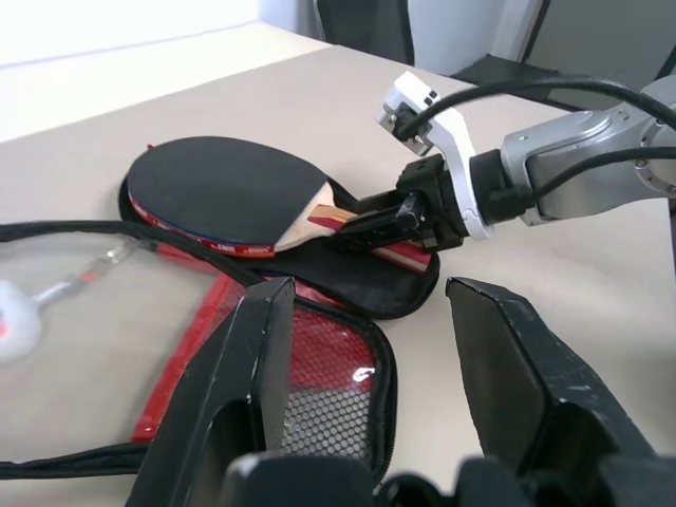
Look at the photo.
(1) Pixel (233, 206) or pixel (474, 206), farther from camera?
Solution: That would be pixel (233, 206).
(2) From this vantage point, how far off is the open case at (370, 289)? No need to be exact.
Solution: Close to 29 cm.
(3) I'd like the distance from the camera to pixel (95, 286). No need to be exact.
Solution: I'd estimate 27 cm.
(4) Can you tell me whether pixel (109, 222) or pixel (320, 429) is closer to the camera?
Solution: Pixel (320, 429) is closest.
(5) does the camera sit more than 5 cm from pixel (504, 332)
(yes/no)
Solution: Yes.
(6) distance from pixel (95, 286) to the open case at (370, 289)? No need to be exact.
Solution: approx 19 cm
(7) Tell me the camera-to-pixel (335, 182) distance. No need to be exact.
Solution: Roughly 38 cm.
